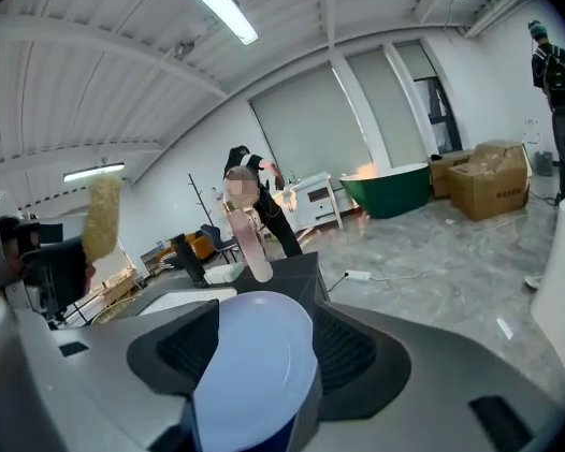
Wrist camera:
Input: Which is closer: pixel x=280, y=353, pixel x=327, y=142?
Output: pixel x=280, y=353
Input: Give me the range from the camera to pixel x=323, y=161. No need to be exact.
Output: roughly 2.6 m
Input: From the camera's viewpoint, is pixel x=251, y=90 closer in than pixel x=295, y=297? Answer yes or no.
Output: no
